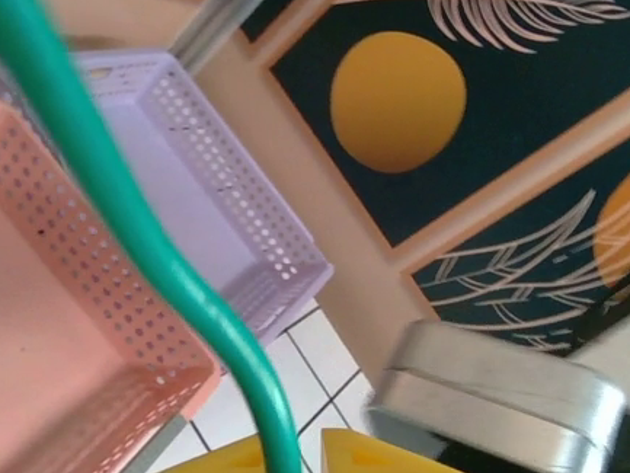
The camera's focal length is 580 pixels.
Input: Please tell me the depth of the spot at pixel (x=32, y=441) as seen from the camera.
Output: 410 mm
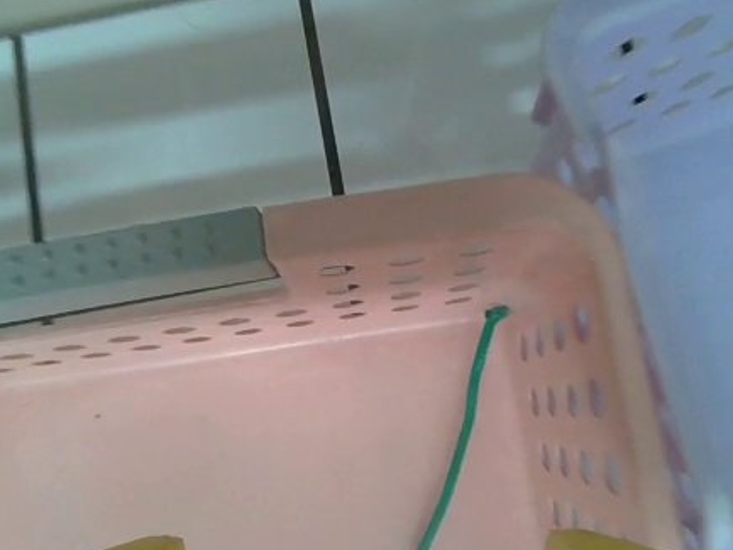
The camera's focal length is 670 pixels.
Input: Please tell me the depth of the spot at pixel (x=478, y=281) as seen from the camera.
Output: 163 mm
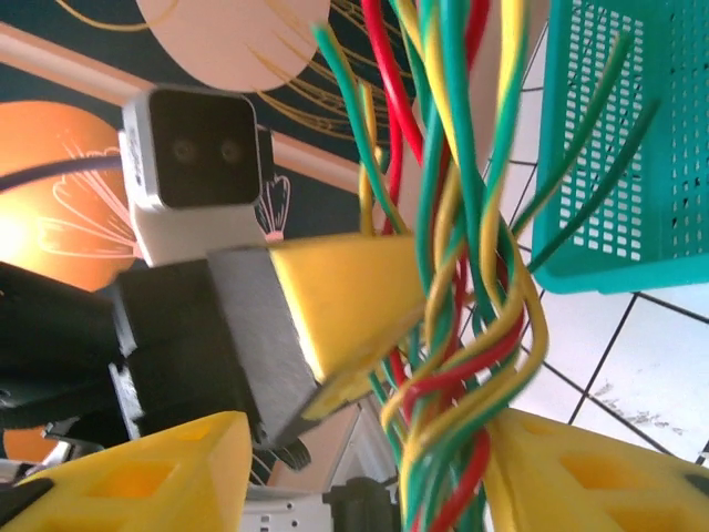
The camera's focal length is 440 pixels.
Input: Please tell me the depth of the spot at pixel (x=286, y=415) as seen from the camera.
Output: 115 mm
